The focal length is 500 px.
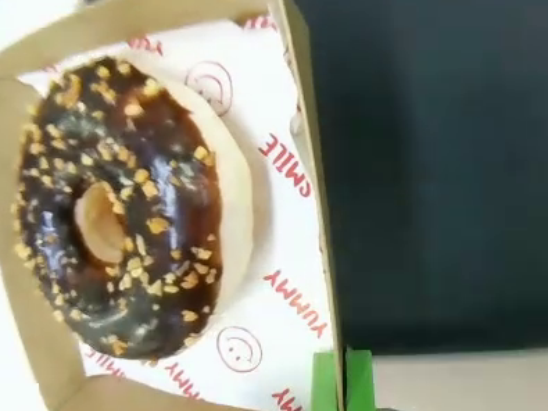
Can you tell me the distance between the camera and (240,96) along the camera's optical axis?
0.491 feet

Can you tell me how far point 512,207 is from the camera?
213 mm

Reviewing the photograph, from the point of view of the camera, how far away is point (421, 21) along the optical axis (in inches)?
8.25

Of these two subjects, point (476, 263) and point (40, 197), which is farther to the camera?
point (476, 263)

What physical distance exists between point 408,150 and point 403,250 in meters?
0.049

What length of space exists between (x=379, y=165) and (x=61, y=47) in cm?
14.7

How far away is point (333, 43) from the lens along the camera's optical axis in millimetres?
225

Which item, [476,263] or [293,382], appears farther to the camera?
[476,263]

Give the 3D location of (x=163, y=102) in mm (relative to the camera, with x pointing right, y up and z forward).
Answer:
(-30, 28, 133)

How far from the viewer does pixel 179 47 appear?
15.4 centimetres

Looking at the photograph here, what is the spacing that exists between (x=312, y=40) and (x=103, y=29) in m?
0.106

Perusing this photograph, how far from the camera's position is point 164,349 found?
14.9 cm

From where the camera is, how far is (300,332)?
16.1cm

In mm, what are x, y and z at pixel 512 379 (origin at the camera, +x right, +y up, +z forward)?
(125, -91, 232)

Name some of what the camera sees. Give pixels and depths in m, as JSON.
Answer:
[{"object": "chocolate donut", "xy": [121, 206], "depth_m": 0.140}]

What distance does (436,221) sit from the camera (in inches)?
8.92

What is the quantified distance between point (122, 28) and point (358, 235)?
14.6cm
